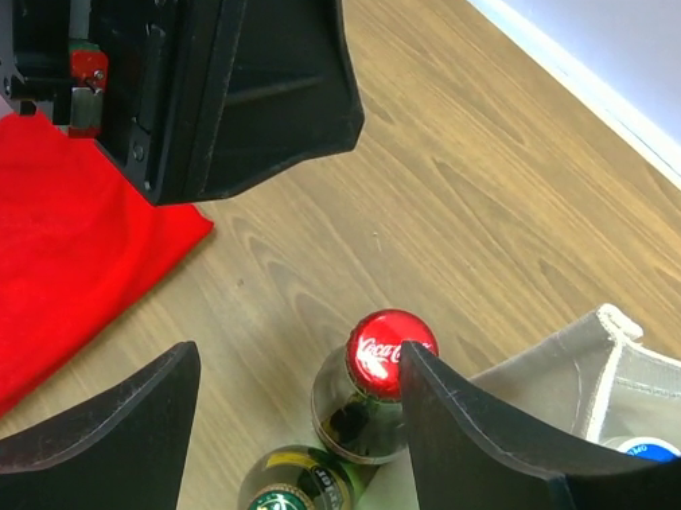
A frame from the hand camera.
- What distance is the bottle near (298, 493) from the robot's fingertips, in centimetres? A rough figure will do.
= 8
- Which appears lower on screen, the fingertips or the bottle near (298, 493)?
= the bottle near (298, 493)
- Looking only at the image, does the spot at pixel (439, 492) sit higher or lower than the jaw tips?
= lower
